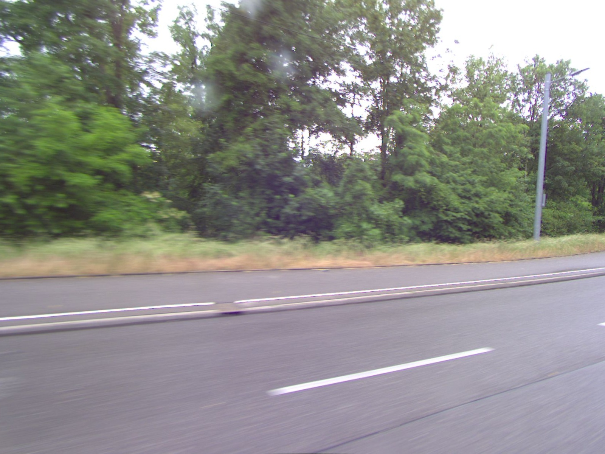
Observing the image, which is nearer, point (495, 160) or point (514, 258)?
point (514, 258)

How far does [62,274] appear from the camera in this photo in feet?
26.8

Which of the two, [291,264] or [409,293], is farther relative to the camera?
[291,264]

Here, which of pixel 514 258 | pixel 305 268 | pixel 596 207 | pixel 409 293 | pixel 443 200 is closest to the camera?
pixel 409 293

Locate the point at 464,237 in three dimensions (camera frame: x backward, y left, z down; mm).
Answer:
(-17721, -7788, 464)

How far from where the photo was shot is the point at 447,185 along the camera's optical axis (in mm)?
17940

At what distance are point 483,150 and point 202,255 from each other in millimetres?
17459

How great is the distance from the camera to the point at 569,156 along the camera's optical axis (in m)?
32.4

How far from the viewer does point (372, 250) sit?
498 inches

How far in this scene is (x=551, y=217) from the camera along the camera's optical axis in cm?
2877

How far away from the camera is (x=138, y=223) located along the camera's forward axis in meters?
13.3

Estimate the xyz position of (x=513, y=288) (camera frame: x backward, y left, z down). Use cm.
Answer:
(-951, -548, 154)

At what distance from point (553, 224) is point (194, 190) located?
2860 cm

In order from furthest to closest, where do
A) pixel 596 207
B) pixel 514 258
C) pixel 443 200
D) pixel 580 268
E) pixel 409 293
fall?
pixel 596 207 > pixel 443 200 > pixel 514 258 > pixel 580 268 > pixel 409 293

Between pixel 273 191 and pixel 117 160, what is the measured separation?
19.3 ft

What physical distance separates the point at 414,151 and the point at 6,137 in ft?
47.4

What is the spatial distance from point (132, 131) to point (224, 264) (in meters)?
7.43

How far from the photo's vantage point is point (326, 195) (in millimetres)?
14479

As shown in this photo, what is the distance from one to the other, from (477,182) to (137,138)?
52.3 ft

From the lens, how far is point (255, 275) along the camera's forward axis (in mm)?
9070

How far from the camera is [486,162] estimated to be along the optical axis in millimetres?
19731

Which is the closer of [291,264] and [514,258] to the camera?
[291,264]

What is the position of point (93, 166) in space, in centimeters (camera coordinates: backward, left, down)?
(-1421, 783, -217)
